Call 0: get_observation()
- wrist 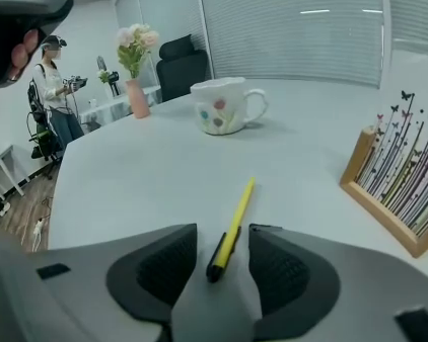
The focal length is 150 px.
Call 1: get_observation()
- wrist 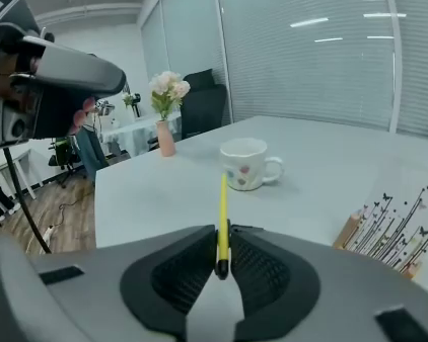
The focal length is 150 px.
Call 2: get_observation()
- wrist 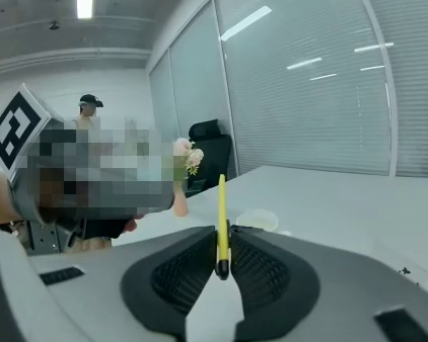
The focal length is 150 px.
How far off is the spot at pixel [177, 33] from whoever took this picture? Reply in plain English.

Roughly 151.4cm from the viewpoint.

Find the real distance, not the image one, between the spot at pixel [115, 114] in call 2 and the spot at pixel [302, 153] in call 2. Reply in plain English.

It comes to 331.2cm.

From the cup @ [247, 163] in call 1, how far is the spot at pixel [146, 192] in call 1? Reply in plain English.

I'd say 26.5cm.

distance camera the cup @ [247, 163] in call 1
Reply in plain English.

Looks like 28.5cm.

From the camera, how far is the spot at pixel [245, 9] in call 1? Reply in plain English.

68.0cm or so.

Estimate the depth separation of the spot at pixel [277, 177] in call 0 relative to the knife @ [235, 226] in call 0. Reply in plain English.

Around 4.7cm, I think.

